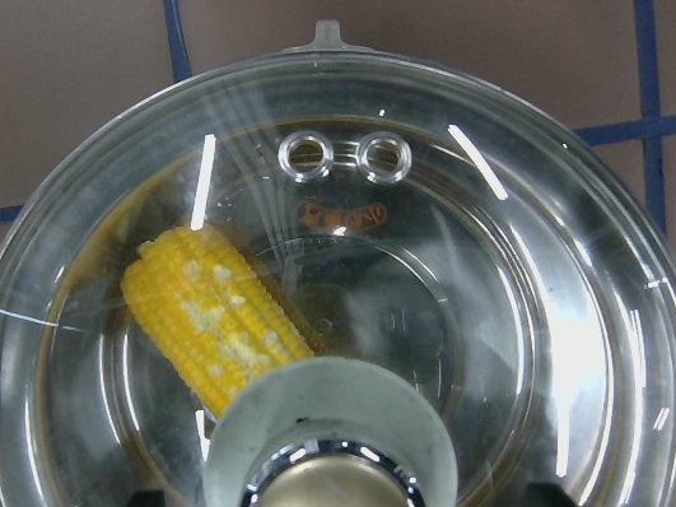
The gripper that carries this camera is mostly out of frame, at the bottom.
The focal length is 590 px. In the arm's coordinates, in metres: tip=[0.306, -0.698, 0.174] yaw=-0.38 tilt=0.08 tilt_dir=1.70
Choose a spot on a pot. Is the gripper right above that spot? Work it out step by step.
Pot: pixel (373, 158)
Going straight down, the gripper lands at: (341, 498)
Gap right in the image ~ 0.015 m
Gap up in the image ~ 0.100 m
Image right, in the arm's axes = (cos(yaw), sin(yaw)) = (cos(-0.38), sin(-0.38)) = (0.929, -0.371)
Image up, in the arm's axes = (-sin(yaw), cos(yaw)) = (0.371, 0.929)
Move = gap right * image right + gap up * image up = 0.015 * (0.929, -0.371) + 0.100 * (0.371, 0.929) = (0.051, 0.087) m
Goal = tip + move = (0.306, -0.698) + (0.051, 0.087) = (0.357, -0.611) m
Distance to move = sqrt(0.051**2 + 0.087**2) = 0.101 m
Lined up (within 0.02 m)? 0.101 >= 0.02, so no
